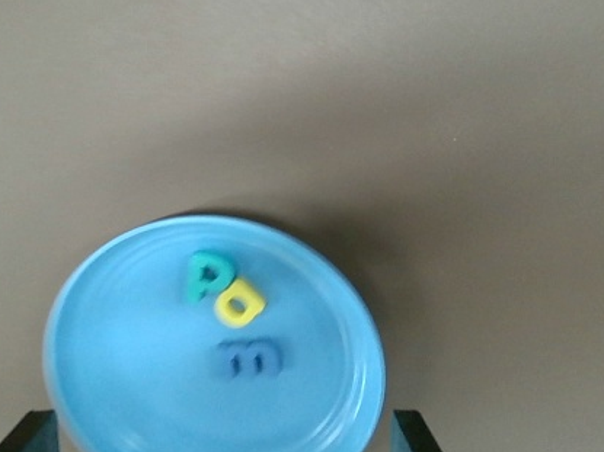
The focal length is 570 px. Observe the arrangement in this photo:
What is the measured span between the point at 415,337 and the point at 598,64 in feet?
0.586

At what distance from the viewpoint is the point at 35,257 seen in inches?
13.16

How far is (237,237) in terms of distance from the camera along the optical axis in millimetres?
313

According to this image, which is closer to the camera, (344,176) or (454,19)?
(454,19)

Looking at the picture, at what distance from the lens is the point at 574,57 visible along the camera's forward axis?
0.294m

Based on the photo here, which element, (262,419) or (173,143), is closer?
(173,143)

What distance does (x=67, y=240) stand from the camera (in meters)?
0.331

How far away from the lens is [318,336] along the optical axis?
334mm

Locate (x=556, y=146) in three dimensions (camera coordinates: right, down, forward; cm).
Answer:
(13.5, -4.3, 30.8)

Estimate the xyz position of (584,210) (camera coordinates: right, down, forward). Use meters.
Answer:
(0.154, -0.009, 0.319)

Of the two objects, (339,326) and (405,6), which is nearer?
(405,6)

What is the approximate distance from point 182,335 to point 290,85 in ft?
0.528

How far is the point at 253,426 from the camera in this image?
35.5 cm

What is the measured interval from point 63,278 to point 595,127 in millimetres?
314

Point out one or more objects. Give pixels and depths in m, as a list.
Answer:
- blue plate (114, 438): 0.348 m

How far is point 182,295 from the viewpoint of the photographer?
33.1 centimetres

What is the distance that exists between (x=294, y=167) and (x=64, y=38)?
5.67 inches

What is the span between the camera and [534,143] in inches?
12.12
